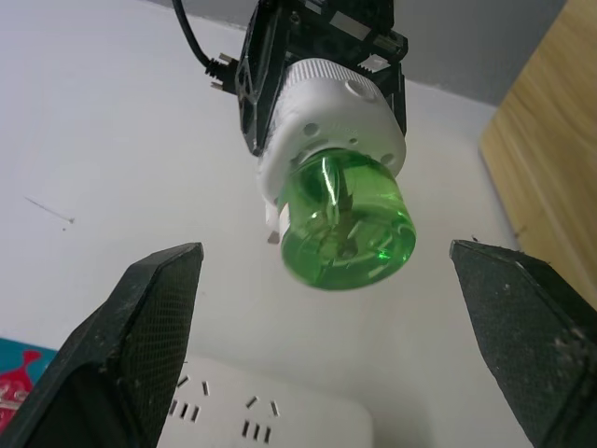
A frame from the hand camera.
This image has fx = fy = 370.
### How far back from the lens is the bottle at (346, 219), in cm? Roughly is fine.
around 12 cm

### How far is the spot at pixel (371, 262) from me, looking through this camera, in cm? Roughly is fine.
around 14 cm

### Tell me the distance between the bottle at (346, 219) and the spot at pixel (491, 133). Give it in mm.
around 524 mm

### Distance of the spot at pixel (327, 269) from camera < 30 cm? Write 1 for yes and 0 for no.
1

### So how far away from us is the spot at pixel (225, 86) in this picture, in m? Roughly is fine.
around 0.23 m

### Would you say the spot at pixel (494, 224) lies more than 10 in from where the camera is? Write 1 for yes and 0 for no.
1

